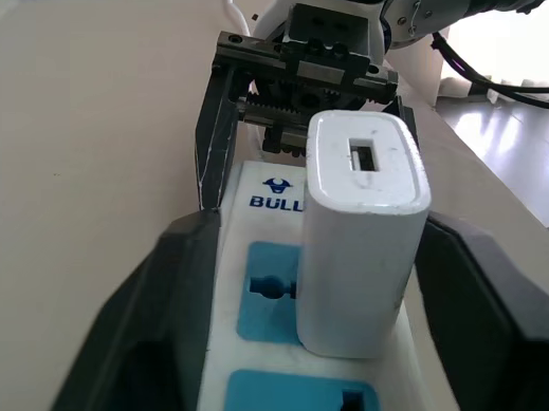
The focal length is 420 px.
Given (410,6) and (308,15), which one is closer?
(308,15)

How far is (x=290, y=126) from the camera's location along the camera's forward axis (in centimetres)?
18.7

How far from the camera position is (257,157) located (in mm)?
229

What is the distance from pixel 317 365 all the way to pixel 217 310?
28 millimetres

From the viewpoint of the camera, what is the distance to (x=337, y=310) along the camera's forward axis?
9.0cm

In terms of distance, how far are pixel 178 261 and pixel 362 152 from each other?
0.046 m

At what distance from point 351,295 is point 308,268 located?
10 mm

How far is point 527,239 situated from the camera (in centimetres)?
19.4

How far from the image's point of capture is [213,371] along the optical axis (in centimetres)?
9.6

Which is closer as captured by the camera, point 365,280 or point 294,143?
point 365,280

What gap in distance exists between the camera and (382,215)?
7.6cm

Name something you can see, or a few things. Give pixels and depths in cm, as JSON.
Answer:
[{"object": "white charger", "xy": [363, 243], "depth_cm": 7.9}]

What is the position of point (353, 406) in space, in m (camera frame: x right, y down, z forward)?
(0.018, 0.045, 0.095)

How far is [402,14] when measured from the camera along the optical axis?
0.888ft

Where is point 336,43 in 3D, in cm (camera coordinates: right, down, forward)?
(2.5, -6.5, 16.5)

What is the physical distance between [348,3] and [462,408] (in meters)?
0.146

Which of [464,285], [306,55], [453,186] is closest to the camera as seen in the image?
[464,285]

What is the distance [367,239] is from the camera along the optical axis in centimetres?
7.9
